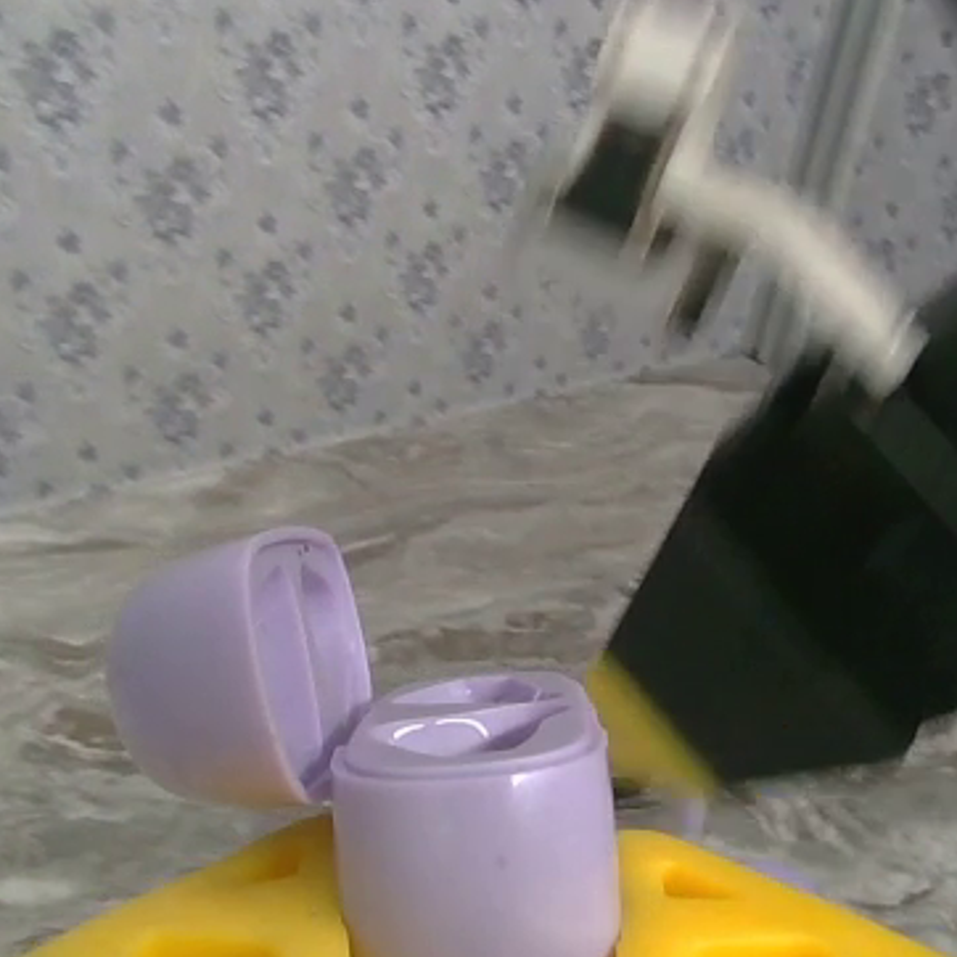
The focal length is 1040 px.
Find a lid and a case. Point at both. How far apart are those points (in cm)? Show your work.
Lid: pixel (239, 659), depth ≈ 6.9 cm
Case: pixel (461, 791), depth ≈ 6.6 cm
Difference in the image plane ≈ 1.7 cm
Depth difference = 6.9 − 6.6 = 0.3 cm
Distance = √(difference in the image plane² + depth difference²) = √(1.7² + 0.3²) = 1.7 cm
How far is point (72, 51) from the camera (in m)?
0.511
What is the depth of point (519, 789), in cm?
6.6
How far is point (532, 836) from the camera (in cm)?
6.6
